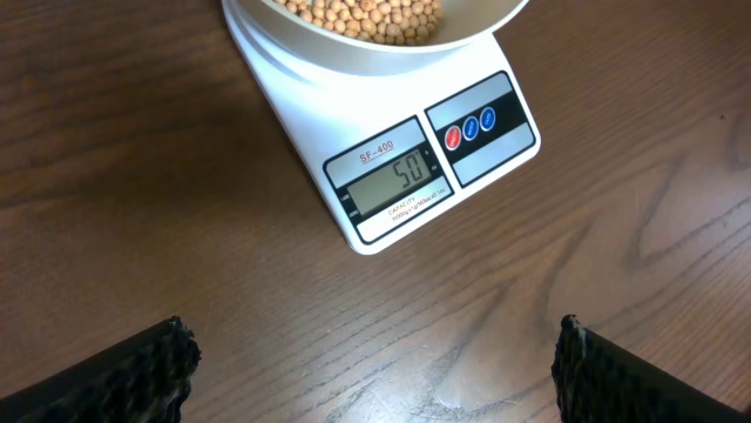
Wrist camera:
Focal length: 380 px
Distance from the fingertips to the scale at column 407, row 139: 15.8 cm.
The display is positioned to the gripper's right.
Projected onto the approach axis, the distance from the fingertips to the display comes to 14.7 cm.
